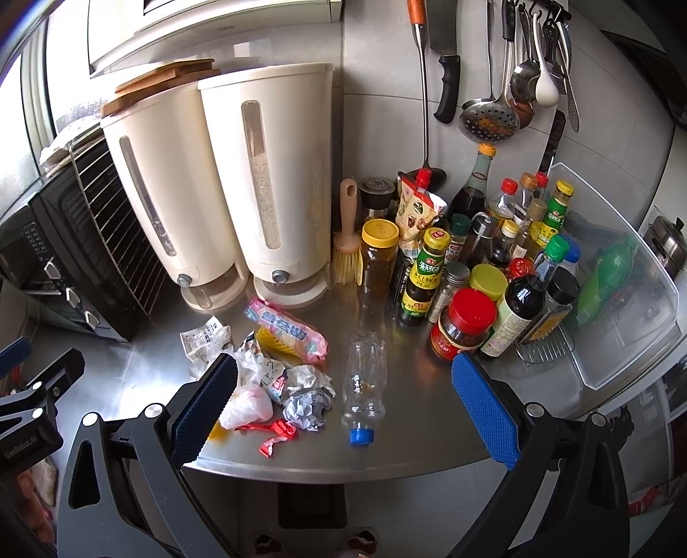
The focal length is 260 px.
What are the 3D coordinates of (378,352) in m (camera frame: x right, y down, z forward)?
(0.055, 0.102, 0.378)

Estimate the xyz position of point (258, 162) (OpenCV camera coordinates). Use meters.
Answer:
(-0.095, -0.137, 0.267)

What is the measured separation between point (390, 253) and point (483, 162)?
231 millimetres

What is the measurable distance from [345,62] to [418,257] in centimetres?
33.7

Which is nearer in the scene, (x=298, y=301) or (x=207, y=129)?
(x=207, y=129)

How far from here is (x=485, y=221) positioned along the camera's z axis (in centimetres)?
38.9

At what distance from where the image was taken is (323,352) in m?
0.384

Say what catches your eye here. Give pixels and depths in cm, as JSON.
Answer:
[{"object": "plastic bottle", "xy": [363, 382], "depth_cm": 34.2}, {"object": "counter", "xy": [411, 446], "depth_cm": 31.4}]

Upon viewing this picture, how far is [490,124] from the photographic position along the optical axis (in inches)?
13.37

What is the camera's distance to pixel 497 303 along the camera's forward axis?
353mm

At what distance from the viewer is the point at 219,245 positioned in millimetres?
403

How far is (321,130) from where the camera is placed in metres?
0.278

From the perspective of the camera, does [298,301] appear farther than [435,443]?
Yes

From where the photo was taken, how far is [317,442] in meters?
0.320

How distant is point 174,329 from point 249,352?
0.227 meters

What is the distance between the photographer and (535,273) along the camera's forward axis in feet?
0.942

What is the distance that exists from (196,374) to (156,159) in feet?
1.099

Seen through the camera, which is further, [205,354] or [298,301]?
[298,301]
